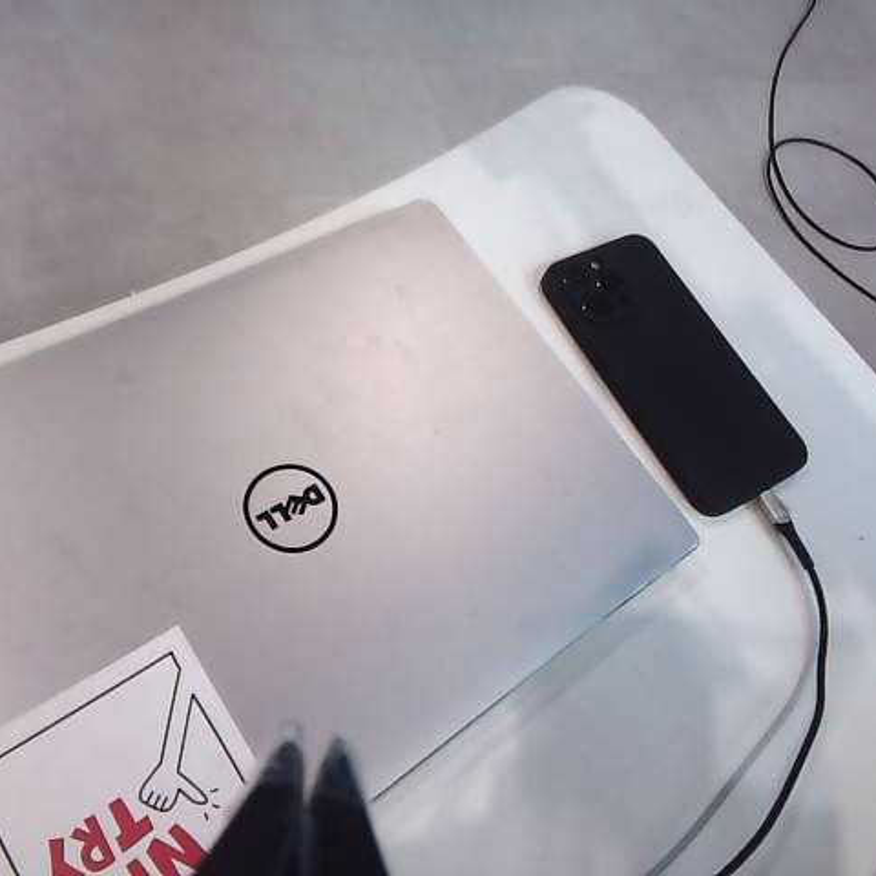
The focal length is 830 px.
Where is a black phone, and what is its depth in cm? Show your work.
Pixel: (698, 406)
Edges: (585, 252), (761, 492)
Size in the image = √((761 − 585)² + (492 − 252)²) = 298 px
True size ≈ 16.2 cm
Distance = focal length × true size / size in the image = 830 × 16.2 / 298 = 45.1 cm
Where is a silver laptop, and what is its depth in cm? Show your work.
Pixel: (325, 464)
Edges: (153, 306), (327, 734)
Size in the image = √((327 − 153)² + (734 − 306)²) = 462 px
True size ≈ 20.2 cm
Distance = focal length × true size / size in the image = 830 × 20.2 / 462 = 36.3 cm
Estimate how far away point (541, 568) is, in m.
0.370
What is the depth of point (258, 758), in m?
0.309
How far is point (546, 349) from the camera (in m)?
0.423
